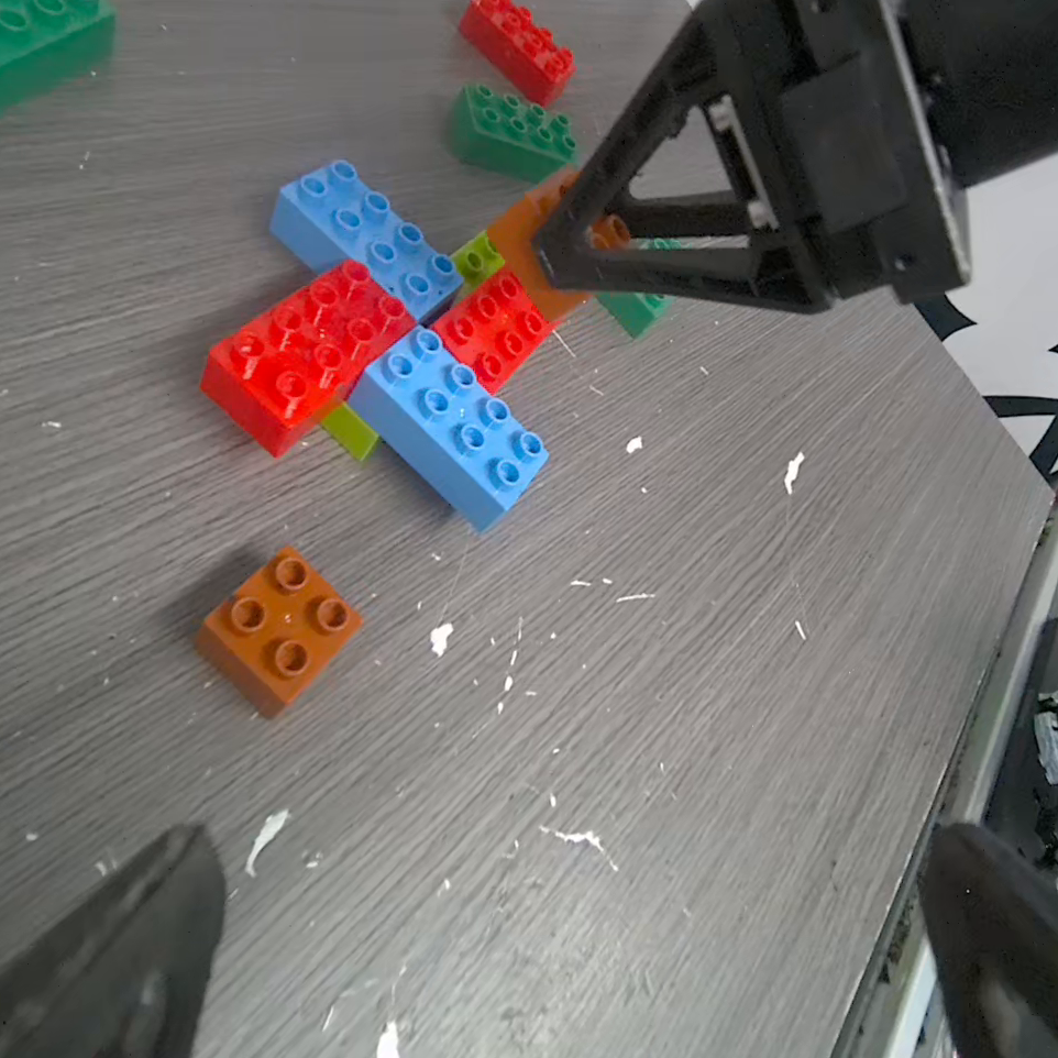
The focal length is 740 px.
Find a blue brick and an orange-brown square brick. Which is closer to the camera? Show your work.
Blue brick: pixel (419, 399), depth ≈ 24.4 cm
Orange-brown square brick: pixel (272, 637), depth ≈ 20.3 cm
Depths: 20.3 < 24.4
Closer: orange-brown square brick
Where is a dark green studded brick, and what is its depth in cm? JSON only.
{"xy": [507, 133], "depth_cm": 37.6}
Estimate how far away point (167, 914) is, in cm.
8.7
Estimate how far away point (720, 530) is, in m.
0.36
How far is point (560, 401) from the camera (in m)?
0.34
